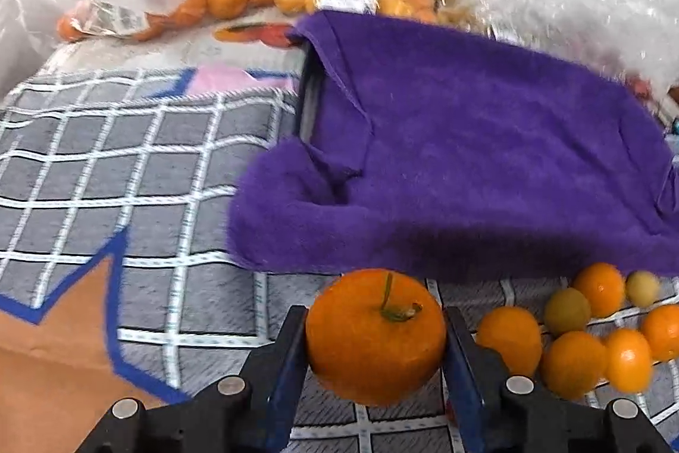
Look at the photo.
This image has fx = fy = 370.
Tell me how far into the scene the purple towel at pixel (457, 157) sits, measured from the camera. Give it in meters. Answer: 0.231
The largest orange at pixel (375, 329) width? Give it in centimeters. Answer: 3.8
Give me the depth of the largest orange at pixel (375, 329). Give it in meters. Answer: 0.093
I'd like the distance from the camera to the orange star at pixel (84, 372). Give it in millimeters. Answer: 117
